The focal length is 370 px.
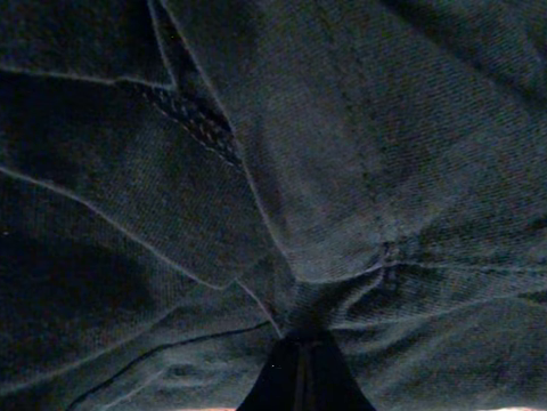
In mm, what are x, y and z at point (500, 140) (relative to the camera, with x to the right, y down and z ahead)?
(39, -11, 60)

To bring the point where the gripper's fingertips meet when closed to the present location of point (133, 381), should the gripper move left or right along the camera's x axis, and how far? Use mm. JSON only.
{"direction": "left", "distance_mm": 41}

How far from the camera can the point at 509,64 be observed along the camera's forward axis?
0.059 m

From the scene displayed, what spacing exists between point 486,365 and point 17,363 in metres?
0.102

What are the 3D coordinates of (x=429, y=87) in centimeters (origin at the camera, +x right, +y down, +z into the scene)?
(2.5, -1.9, 5.8)

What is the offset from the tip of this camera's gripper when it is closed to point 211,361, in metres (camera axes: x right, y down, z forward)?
(-0.024, 0.004, -0.003)

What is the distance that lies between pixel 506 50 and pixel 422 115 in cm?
1.8

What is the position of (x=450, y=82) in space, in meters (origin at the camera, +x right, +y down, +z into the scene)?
(0.029, -0.020, 0.058)

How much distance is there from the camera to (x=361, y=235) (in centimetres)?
7.0

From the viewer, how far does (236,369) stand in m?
0.093

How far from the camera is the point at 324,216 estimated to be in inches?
2.72

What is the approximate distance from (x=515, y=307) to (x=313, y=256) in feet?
0.173

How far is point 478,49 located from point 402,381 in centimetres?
8.0

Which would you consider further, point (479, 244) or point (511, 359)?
point (511, 359)

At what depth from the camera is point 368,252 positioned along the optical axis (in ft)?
0.236

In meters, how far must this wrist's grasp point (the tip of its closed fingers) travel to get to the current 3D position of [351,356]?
0.013

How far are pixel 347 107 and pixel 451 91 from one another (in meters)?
0.018

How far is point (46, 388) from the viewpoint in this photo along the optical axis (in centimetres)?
7.6

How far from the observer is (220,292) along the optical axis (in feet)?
0.267

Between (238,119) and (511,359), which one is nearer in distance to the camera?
(238,119)

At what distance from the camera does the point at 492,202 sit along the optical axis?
0.064 m

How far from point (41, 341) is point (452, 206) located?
0.248 feet

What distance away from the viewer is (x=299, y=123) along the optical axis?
63 millimetres

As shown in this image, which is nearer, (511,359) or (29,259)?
(29,259)
